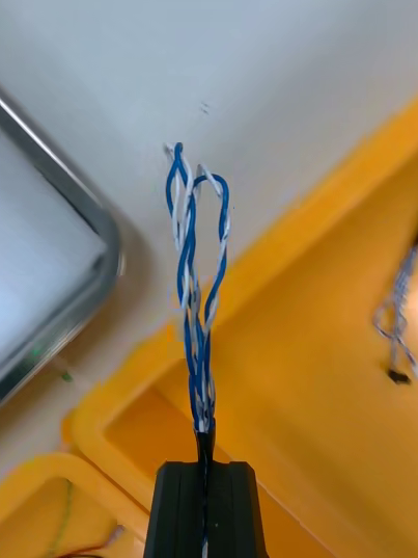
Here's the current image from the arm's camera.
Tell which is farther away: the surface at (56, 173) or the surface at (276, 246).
The surface at (56, 173).
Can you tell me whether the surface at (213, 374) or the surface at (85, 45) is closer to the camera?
The surface at (85, 45).
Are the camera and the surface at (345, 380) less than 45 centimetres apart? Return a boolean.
True
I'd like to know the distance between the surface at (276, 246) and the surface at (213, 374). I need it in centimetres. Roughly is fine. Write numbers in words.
Twelve centimetres.
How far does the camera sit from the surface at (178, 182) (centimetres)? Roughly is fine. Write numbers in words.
Twenty-three centimetres.
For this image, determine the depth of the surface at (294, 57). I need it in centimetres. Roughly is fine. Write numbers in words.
Twenty-two centimetres.
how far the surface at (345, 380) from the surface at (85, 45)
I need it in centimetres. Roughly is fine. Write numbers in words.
Twenty-five centimetres.
